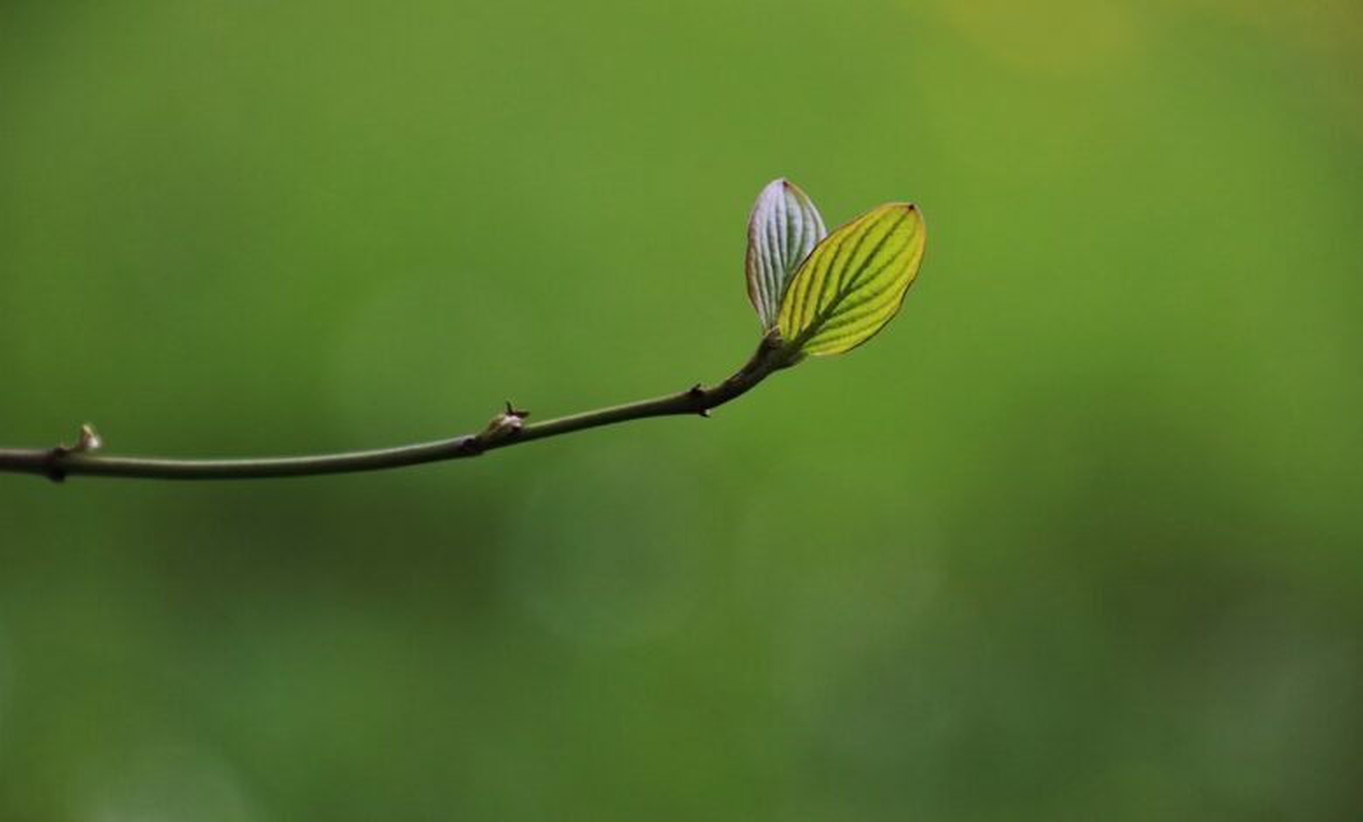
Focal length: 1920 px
Q1. If I'm looking through this camera, how far away is the pale whitish leaf at (778, 243)? Report lengths in inches. Tell me briefly.
A1. Around 12 inches.

Q2. Can you tell how far the surface at (841, 256) is from the camera? Report lengths in inches. Tell me briefly.
A2. 12 inches or so.

Q3. Camera-to-pair of leaves at (829, 270) range? Report lengths in inches. Tell me briefly.
A3. About 12 inches from the camera.

